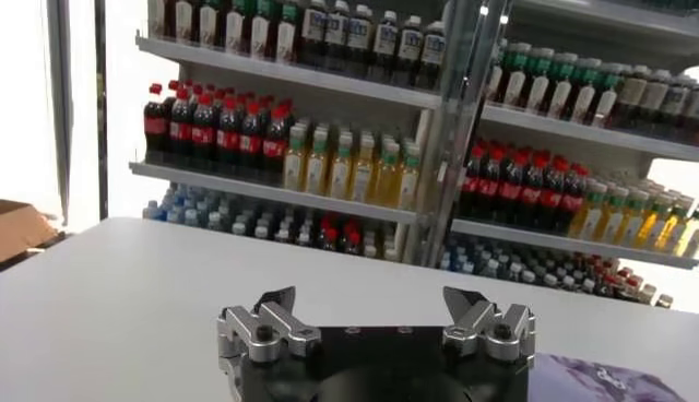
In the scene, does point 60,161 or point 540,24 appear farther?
point 60,161

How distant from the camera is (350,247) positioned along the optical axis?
1.176 metres

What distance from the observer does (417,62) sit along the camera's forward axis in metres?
1.082

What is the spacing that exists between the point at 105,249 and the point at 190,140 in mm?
676

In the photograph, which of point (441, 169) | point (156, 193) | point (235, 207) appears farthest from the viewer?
point (156, 193)

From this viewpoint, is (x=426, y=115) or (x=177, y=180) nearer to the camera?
(x=177, y=180)

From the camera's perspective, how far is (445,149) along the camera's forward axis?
1.008m

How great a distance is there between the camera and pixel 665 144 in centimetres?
109.1

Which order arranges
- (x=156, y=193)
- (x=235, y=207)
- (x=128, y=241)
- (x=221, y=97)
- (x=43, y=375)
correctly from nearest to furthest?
(x=43, y=375)
(x=128, y=241)
(x=221, y=97)
(x=235, y=207)
(x=156, y=193)

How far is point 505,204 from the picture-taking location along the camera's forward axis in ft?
3.820

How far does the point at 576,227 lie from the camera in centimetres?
119.6

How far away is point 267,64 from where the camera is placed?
1.024 m

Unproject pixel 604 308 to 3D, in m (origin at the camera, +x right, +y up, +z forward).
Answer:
(0.428, -0.170, 0.599)

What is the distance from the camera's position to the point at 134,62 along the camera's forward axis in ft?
5.051

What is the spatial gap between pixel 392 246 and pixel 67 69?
166.3 cm

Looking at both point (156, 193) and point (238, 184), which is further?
point (156, 193)

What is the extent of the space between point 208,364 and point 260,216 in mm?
987

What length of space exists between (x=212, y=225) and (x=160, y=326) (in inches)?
32.02

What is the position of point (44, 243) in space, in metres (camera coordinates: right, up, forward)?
(-1.491, -0.177, 1.743)

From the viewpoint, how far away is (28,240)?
1.668 meters

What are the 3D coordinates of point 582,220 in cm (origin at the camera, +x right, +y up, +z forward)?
(77.0, -4.4, 118.1)

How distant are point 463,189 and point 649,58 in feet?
3.086

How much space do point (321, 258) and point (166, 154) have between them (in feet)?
2.576
